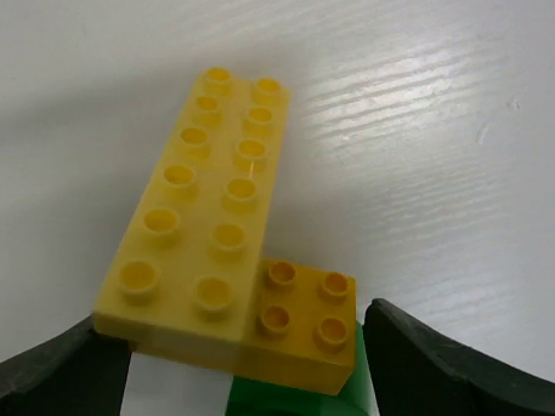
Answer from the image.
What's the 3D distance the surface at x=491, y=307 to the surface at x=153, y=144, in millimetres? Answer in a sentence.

The distance of the surface at x=491, y=307 from the surface at x=153, y=144 is about 140 mm.

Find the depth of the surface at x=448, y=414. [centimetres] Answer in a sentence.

The surface at x=448, y=414 lies at roughly 8.5 cm from the camera.

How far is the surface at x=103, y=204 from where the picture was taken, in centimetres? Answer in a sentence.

The range from the camera to the surface at x=103, y=204 is 17.3 cm.

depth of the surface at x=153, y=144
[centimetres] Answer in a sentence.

Along the camera's viewing axis, the surface at x=153, y=144 is 16.9 cm out.

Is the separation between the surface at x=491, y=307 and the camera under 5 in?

nope

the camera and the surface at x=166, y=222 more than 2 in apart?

yep

